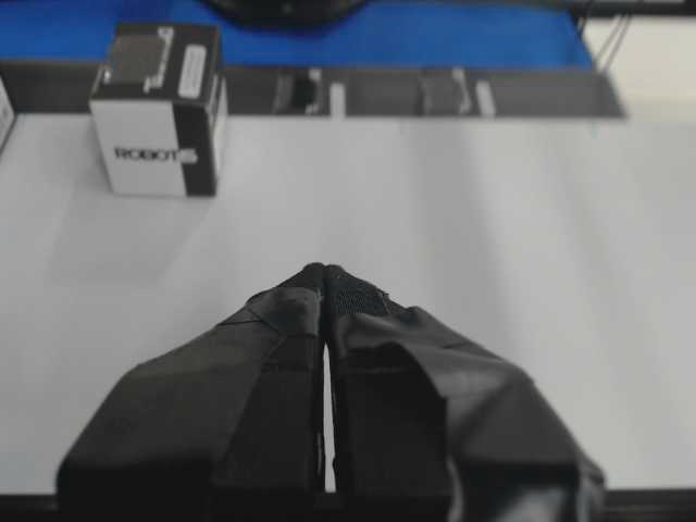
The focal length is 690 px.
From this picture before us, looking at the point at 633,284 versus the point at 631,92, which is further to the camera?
the point at 631,92

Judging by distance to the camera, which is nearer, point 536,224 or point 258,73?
point 536,224

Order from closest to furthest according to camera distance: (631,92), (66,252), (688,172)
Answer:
(66,252), (688,172), (631,92)

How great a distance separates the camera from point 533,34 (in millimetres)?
703

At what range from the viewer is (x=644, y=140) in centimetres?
36.1

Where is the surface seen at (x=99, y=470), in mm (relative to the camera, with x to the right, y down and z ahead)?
(-22, 20, 65)

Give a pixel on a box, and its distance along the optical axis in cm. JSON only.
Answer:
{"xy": [158, 110], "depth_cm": 27.9}

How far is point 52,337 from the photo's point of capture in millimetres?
268

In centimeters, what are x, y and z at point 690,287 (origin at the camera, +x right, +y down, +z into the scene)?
(15.3, 1.3, 29.8)

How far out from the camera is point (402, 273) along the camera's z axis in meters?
0.296

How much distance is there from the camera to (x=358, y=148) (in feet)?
1.141

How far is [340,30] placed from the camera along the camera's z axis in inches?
27.06

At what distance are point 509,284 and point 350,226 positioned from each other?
74mm

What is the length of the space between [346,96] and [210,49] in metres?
0.178

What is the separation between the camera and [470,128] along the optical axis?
0.362m

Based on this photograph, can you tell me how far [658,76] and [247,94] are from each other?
5.168ft

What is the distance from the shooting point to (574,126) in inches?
14.45

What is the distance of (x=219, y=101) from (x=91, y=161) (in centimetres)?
7.2
